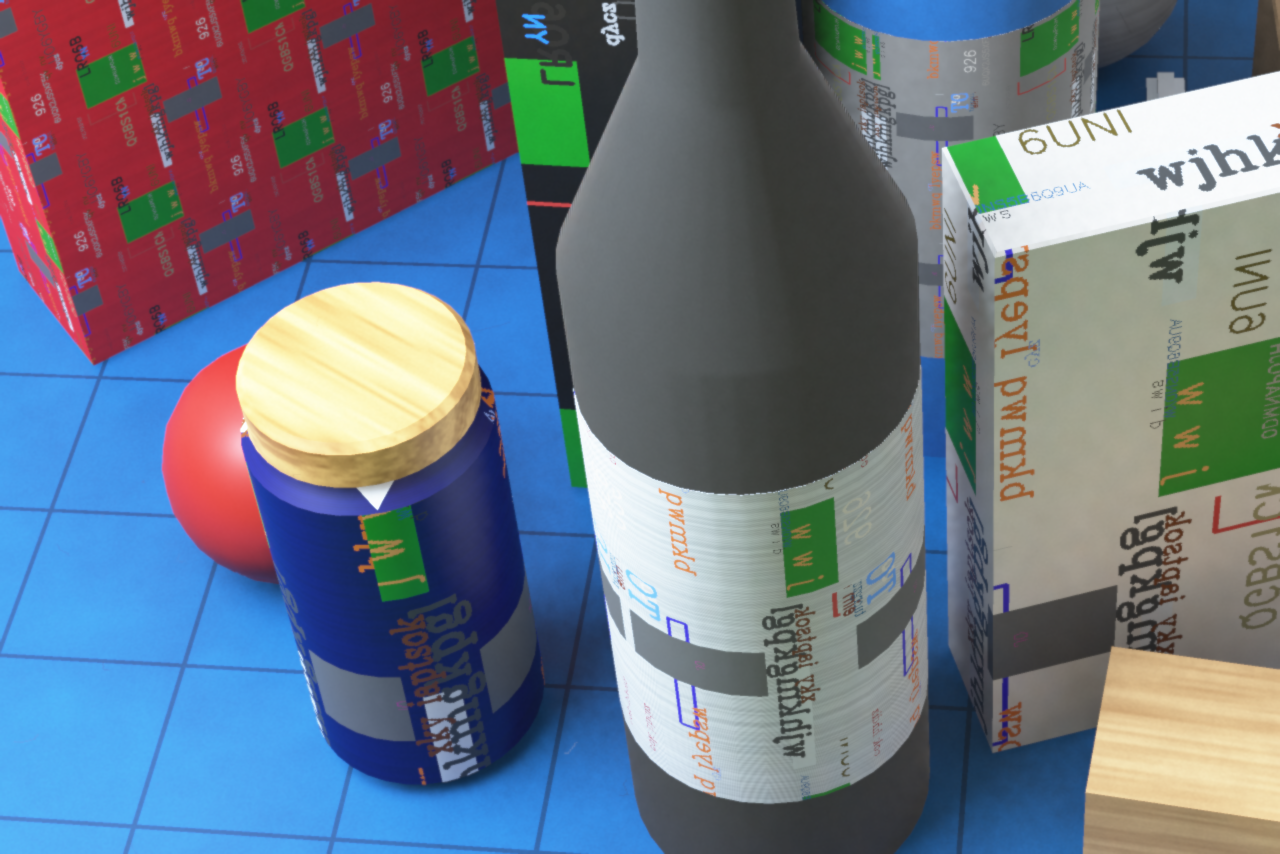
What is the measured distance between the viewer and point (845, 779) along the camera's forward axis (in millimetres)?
676

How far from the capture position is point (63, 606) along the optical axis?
792 mm

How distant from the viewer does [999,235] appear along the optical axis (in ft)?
1.99

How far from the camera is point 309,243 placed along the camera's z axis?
0.88 meters

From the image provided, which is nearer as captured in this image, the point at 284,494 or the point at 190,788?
the point at 284,494

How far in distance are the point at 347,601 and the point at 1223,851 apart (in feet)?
0.70

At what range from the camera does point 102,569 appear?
80.0 centimetres

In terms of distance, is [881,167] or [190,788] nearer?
[881,167]

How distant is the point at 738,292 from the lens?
1.850ft

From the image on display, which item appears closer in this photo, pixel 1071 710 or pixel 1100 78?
pixel 1071 710

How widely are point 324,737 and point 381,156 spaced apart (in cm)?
20.9

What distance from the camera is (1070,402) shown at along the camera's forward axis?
0.64 m

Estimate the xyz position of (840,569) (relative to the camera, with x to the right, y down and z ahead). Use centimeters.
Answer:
(4.4, 3.1, 62.1)

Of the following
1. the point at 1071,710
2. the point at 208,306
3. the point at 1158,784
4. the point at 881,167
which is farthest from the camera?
the point at 208,306

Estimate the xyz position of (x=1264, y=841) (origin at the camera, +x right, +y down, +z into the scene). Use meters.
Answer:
(0.144, 0.096, 0.658)

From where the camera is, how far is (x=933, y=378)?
77.9cm

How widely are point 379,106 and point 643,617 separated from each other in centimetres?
26.9

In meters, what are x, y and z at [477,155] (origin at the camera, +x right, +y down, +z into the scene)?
(-0.051, -0.085, 0.896)

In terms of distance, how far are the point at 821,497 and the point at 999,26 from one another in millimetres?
151

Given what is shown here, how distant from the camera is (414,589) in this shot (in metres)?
0.68

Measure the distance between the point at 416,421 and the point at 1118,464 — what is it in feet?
0.53

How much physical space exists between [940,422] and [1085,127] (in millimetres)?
177

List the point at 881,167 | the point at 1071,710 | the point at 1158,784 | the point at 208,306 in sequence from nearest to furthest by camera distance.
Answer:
the point at 881,167, the point at 1158,784, the point at 1071,710, the point at 208,306
